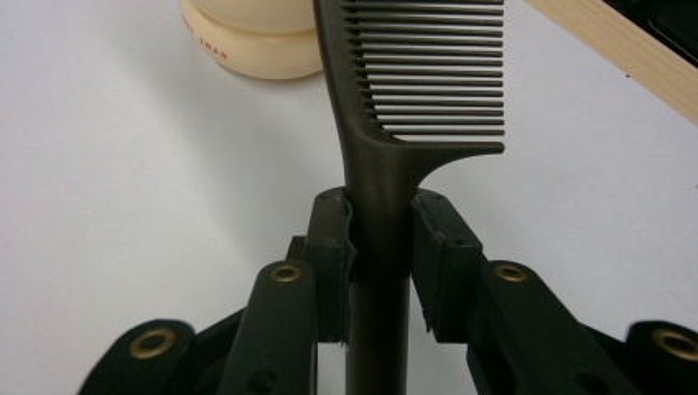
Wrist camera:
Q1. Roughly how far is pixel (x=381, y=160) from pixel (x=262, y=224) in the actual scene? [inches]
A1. 4.3

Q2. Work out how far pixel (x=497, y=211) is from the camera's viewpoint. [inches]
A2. 7.4

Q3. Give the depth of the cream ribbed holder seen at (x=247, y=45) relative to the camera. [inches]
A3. 6.9

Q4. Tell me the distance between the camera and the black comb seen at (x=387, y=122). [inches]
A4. 3.0

